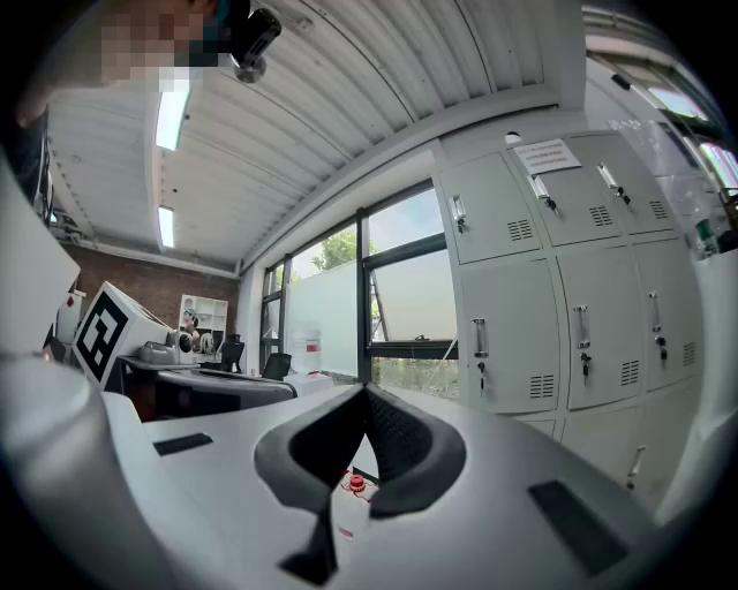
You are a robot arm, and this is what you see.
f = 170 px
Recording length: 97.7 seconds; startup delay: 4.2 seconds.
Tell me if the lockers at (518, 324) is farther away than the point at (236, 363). No
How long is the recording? 97.7 seconds
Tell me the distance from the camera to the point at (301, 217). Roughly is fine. 205 centimetres
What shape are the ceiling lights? Long and rectangular.
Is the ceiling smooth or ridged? Ridged
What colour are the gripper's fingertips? The gripper's fingertips are black.
